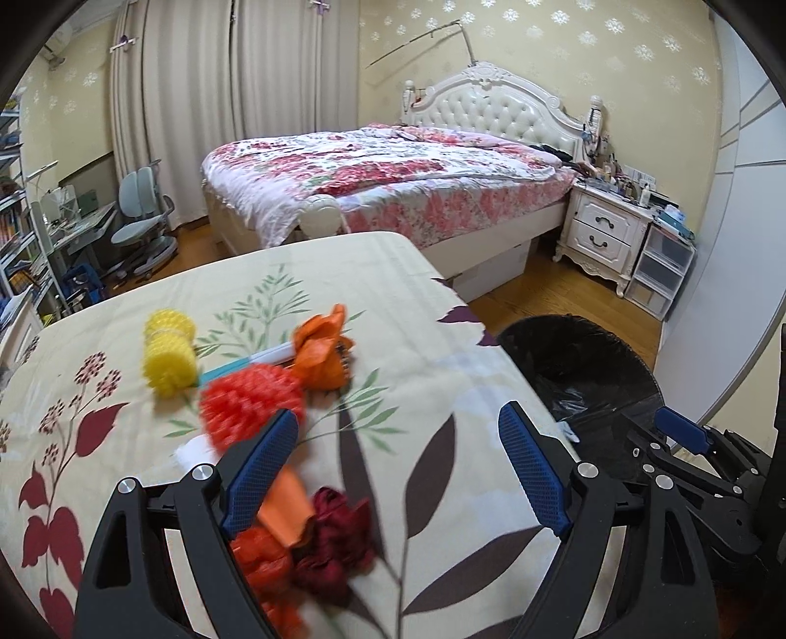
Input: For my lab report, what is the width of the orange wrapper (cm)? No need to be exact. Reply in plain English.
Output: Approximately 4 centimeters.
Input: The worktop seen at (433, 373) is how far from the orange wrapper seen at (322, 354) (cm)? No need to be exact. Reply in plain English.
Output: I'd say 9 centimeters.
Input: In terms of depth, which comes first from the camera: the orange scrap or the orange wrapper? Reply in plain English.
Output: The orange scrap.
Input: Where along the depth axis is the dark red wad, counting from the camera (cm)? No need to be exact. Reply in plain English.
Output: Its depth is about 12 centimeters.
